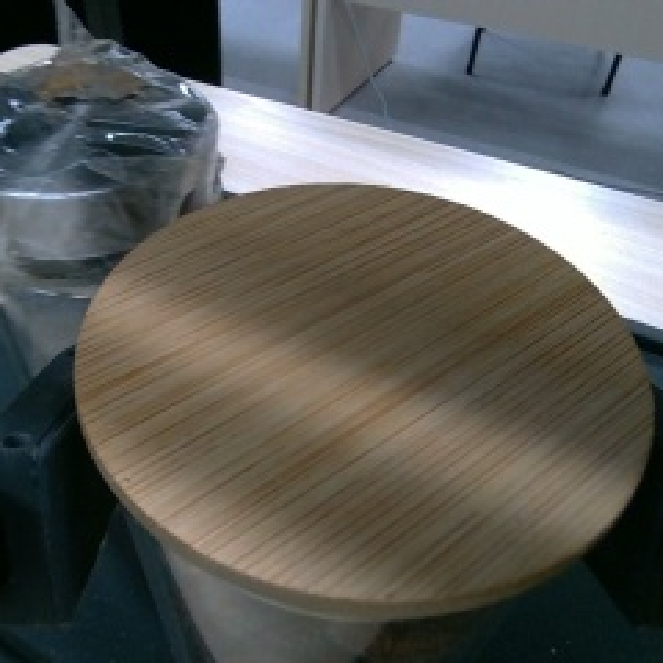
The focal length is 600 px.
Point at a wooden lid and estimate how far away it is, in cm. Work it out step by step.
Pixel: (366, 393)
Opposite edges: (78, 401), (650, 401)
Apparent size = 650 − 78 = 572 px
Physical size ≈ 5.4 cm
Distance from the camera = focal length × physical size ÷ apparent size = 600 × 5.4 ÷ 572 = 5.7 cm
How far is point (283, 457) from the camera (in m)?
0.052
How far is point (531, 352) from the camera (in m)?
0.061
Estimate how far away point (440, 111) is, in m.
1.769
